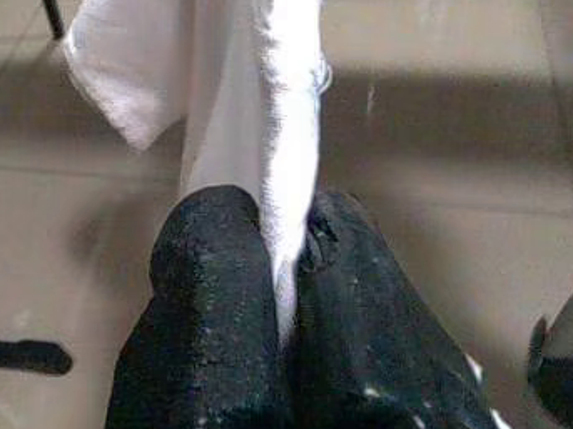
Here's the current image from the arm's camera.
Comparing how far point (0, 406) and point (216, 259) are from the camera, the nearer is point (216, 259).
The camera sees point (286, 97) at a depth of 0.082 meters.
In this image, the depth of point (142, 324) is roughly 0.068 meters.
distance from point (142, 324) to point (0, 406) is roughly 0.955 meters
